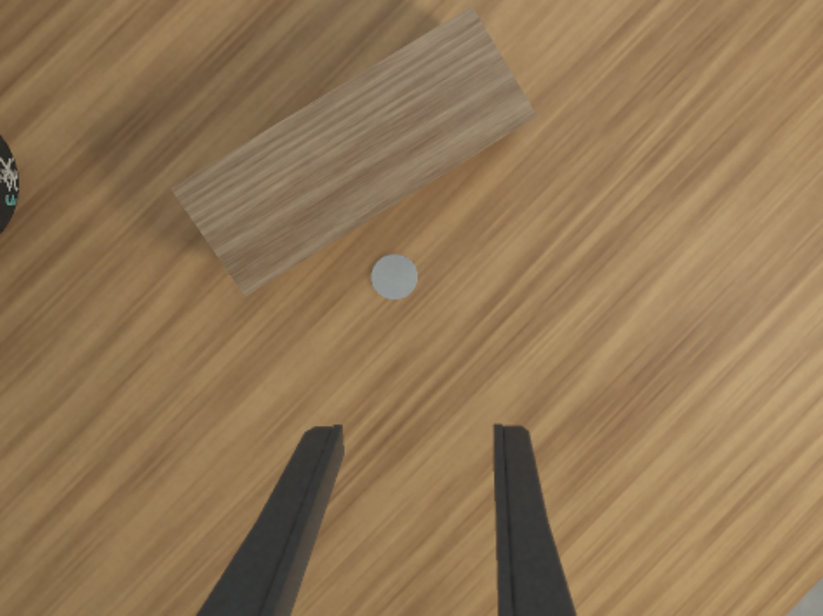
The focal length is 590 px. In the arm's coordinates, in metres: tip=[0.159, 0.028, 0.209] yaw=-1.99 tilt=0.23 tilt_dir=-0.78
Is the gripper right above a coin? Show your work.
Coin: pixel (394, 277)
Where the gripper would land: (426, 258)
Offset right in the picture ≈ -0.016 m
Offset up in the picture ≈ -0.009 m
Picture right, in the arm's axes = (cos(yaw), sin(yaw)) = (cos(-1.99), sin(-1.99)) = (-0.407, -0.913)
Picture up, in the arm's axes = (-sin(yaw), cos(yaw)) = (0.913, -0.407)
Move = offset right × picture right + offset up × picture up = -0.016 × (-0.407, -0.913) + (-0.009) × (0.913, -0.407) = (-0.002, 0.018) m
Goal = tip + move = (0.159, 0.028) + (-0.002, 0.018) = (0.157, 0.046) m
Distance to move = √((-0.002)² + 0.018²) = 0.018 m
Lined up (within 0.02 m)? 0.018 < 0.02, so yes
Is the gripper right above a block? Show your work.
Block: pixel (355, 152)
Where the gripper would land: (426, 258)
Offset right in the picture ≈ -0.028 m
Offset up in the picture ≈ 0.051 m
Picture right, in the arm's axes = (cos(yaw), sin(yaw)) = (cos(-1.99), sin(-1.99)) = (-0.407, -0.913)
Picture up, in the arm's axes = (-sin(yaw), cos(yaw)) = (0.913, -0.407)
Move = offset right × picture right + offset up × picture up = -0.028 × (-0.407, -0.913) + 0.051 × (0.913, -0.407) = (0.058, 0.005) m
Goal = tip + move = (0.159, 0.028) + (0.058, 0.005) = (0.217, 0.033) m
Distance to move = √(0.058² + 0.005²) = 0.058 m
Lined up (within 0.02 m)? 0.058 ≥ 0.02, so no
